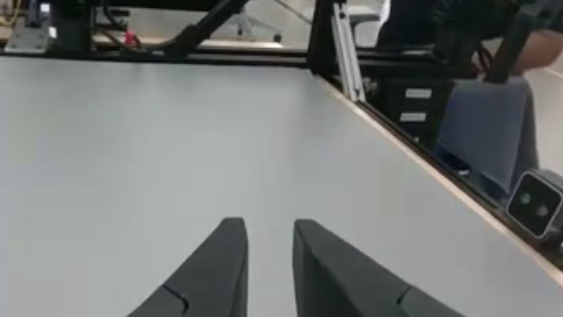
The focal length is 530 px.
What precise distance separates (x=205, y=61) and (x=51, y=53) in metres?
0.209

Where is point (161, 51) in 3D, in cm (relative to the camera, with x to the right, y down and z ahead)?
(-16.8, -14.9, 72.4)

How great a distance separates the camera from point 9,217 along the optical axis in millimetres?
363

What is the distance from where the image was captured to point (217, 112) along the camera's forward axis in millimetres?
597

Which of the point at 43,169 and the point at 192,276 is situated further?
the point at 43,169

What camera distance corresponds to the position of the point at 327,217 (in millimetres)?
436

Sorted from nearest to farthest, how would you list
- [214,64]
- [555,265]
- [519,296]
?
[519,296]
[555,265]
[214,64]

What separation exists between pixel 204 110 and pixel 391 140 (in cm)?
21.0

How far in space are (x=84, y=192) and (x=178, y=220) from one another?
0.082m

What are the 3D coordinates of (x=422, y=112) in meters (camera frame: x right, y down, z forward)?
(0.223, -0.075, 0.883)

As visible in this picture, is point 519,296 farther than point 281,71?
No

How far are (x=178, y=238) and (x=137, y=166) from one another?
0.112 m

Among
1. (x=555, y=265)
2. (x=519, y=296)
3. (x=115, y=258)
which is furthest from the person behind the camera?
(x=555, y=265)

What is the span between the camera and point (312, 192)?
46.9 cm

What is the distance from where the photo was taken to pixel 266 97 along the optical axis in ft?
2.179

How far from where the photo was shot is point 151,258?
350 millimetres

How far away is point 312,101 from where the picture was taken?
67.8 cm

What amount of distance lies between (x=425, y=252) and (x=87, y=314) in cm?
24.9

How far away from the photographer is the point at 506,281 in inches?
15.64

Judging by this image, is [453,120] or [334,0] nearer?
[334,0]

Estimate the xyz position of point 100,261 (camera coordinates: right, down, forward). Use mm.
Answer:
(-119, 68, 339)

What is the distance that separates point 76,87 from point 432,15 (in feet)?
1.883

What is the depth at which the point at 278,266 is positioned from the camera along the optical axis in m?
0.367
